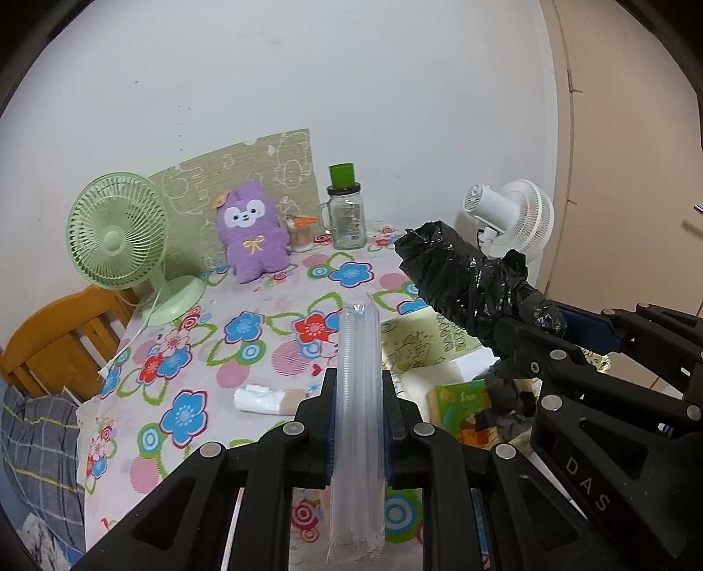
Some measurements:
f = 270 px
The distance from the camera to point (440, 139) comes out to 661mm.
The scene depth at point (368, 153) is 627mm.
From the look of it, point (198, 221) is 555mm from the camera.
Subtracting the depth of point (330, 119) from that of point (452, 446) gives -473mm.
